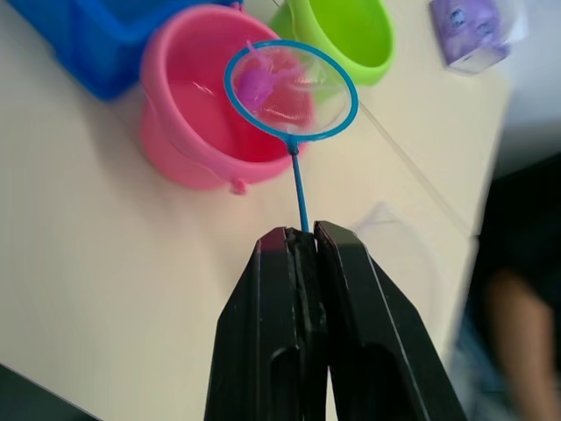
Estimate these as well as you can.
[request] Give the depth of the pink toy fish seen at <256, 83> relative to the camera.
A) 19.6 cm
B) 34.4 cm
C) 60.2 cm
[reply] A
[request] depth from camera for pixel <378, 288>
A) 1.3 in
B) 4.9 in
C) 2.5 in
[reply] C
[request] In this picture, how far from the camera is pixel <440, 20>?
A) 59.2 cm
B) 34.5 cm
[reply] A
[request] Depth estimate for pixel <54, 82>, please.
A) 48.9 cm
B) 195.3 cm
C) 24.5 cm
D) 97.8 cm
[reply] C
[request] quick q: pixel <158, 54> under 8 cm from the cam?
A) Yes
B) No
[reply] B
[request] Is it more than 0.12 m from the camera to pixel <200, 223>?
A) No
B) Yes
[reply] B
